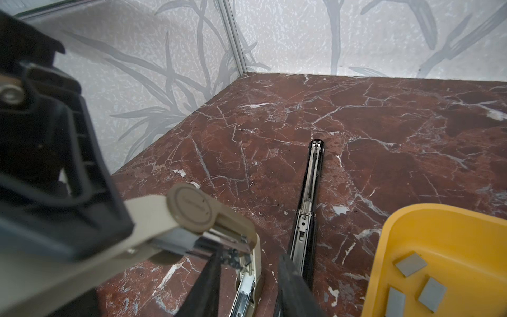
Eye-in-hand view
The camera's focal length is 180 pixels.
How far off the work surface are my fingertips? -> 0.16 m
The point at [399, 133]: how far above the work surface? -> 0.00 m
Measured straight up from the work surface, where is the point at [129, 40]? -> 0.24 m
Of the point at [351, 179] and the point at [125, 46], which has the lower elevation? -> the point at [351, 179]
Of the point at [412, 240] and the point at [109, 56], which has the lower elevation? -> the point at [412, 240]
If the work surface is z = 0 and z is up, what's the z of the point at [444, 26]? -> 0.08 m
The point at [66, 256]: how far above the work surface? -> 0.23 m
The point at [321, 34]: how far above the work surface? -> 0.09 m
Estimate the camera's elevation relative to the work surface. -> 0.26 m
